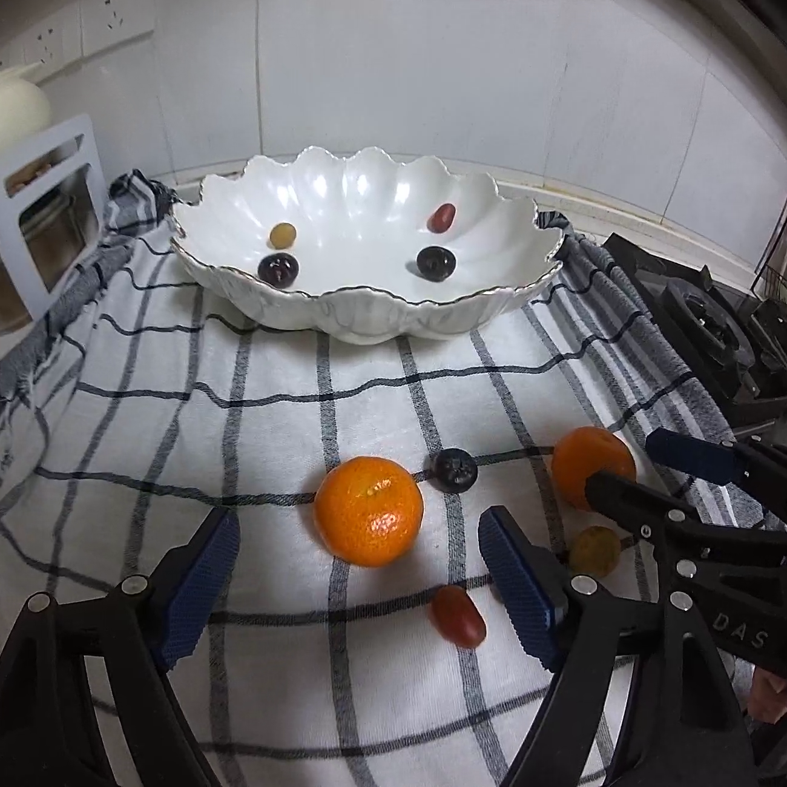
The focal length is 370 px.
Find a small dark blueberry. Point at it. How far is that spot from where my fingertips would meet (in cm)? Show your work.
Where the fingertips would meet: at (358, 507), depth ≈ 13.1 cm
Small dark blueberry: at (456, 471), depth ≈ 16.8 cm
Forward = object depth − fingertip depth = 16.8 − 13.1 = 3.7 cm
Right of the fingertips ≈ 4.5 cm
Down from the fingertips ≈ -0.7 cm
Total distance = √(forward² + right² + down²) = √(3.7² + 4.5² + (-0.7)²) = 5.9 cm
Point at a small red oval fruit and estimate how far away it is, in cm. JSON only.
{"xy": [456, 615], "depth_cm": 12.8}
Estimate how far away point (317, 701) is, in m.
0.114
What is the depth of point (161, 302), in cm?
26.0
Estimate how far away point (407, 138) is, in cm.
32.8
